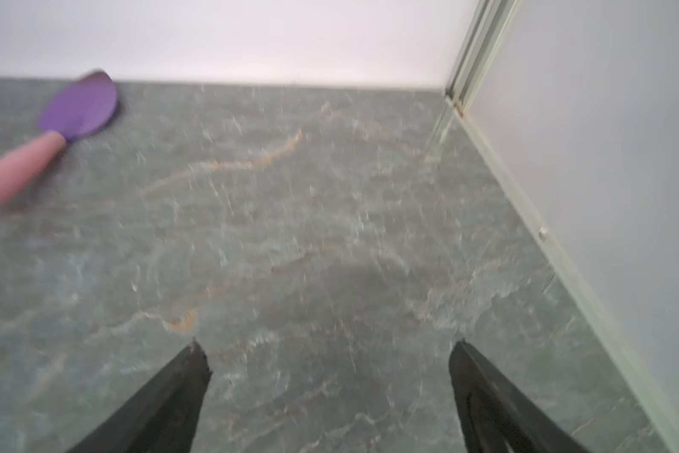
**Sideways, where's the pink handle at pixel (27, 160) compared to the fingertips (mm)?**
Probably 263mm to the left.

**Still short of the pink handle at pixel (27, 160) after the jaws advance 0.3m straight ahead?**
no

